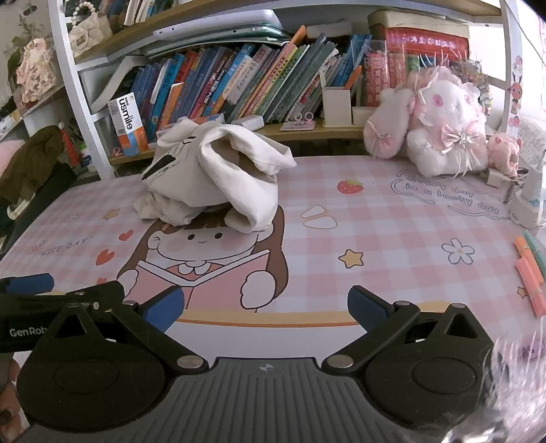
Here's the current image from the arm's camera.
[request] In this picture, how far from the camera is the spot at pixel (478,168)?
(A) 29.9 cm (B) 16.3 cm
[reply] (A)
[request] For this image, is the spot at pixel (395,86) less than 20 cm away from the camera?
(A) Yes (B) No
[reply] (B)
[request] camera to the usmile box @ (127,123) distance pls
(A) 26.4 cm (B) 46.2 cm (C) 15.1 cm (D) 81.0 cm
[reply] (B)
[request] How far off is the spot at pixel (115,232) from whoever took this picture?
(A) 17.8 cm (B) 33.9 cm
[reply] (B)
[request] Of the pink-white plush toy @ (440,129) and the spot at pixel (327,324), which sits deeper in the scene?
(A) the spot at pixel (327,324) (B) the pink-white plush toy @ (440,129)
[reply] (B)
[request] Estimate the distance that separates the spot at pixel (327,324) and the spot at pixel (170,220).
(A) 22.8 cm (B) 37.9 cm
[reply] (A)
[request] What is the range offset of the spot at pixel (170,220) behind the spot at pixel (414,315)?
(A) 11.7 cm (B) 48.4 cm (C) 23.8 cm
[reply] (C)
